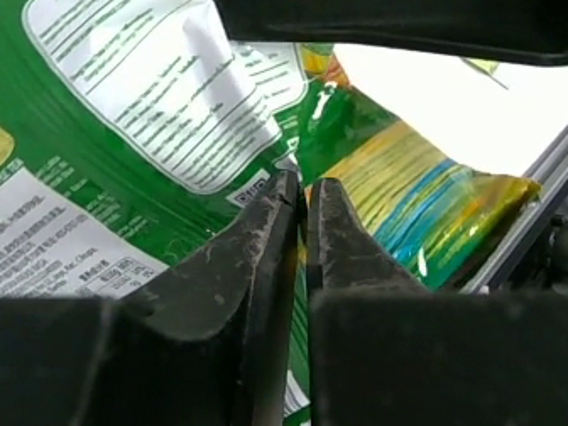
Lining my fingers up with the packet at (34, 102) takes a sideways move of 5.5 centimetres left.
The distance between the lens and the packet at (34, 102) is 13.6 centimetres.
